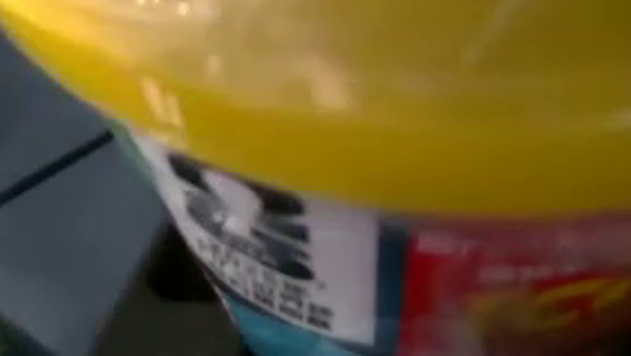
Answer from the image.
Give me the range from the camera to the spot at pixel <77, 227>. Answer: 31.4cm.
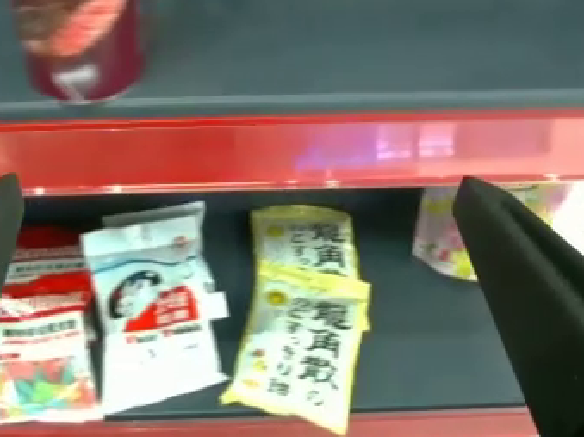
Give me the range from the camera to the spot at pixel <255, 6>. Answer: 37.8cm.
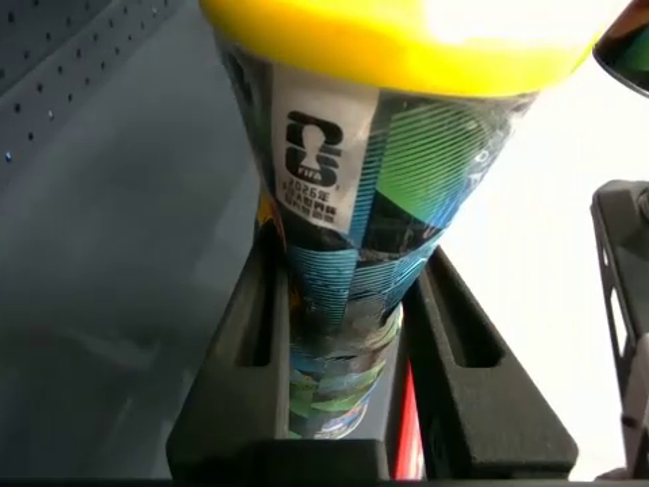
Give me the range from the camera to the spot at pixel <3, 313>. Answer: 25.5cm.
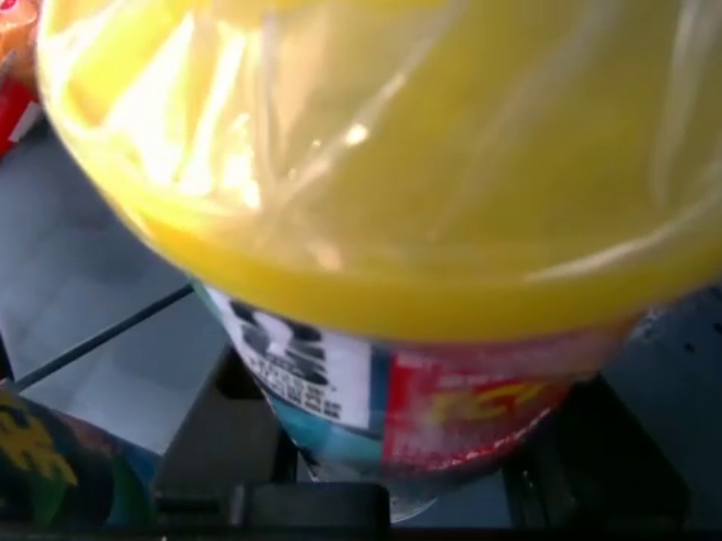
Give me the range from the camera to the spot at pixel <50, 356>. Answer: 26.5cm.
